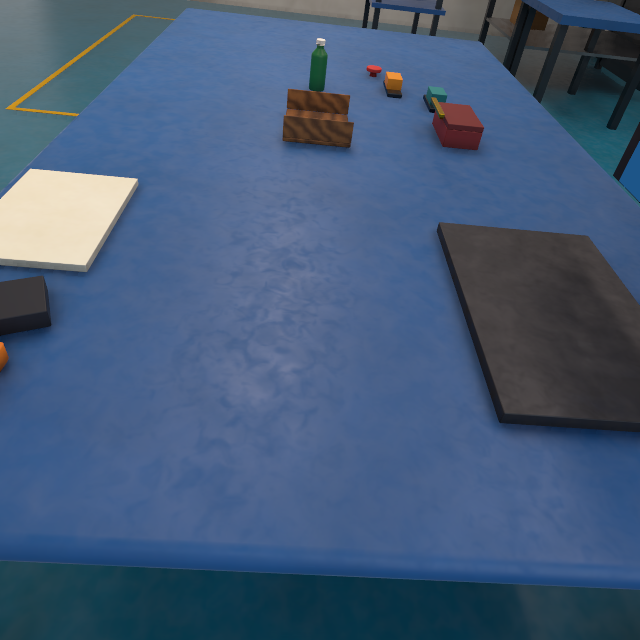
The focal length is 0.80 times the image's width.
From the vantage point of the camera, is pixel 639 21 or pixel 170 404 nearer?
pixel 170 404

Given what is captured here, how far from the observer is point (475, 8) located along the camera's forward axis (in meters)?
6.503

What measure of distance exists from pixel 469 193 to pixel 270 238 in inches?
20.87

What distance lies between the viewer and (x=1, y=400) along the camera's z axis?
2.114 ft

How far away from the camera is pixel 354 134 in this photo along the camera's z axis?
1441mm

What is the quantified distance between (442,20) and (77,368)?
730.6cm

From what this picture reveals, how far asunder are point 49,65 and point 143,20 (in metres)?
1.827

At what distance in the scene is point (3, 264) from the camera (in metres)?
0.844

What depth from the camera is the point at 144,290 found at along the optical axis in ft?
2.738

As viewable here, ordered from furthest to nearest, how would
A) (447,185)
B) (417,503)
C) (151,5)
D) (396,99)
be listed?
(151,5), (396,99), (447,185), (417,503)

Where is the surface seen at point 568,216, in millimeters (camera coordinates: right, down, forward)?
(572, -238, 1191)

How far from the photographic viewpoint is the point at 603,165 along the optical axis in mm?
3635

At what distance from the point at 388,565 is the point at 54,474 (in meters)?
0.380

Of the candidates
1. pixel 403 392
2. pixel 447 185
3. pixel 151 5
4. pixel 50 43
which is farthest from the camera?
pixel 151 5

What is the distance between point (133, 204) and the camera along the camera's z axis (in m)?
1.034

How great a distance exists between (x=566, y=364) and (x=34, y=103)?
12.507 feet

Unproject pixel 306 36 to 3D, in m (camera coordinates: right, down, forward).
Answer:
(-0.059, -1.237, 2.255)

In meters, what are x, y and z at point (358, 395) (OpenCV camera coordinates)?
(0.053, 0.104, 0.711)

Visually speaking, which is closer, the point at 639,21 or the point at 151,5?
the point at 639,21

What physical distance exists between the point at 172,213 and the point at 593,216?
94.7 centimetres

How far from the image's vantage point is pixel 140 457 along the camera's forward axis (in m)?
0.604

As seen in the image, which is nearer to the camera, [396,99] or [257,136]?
[257,136]

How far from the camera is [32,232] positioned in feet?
2.951
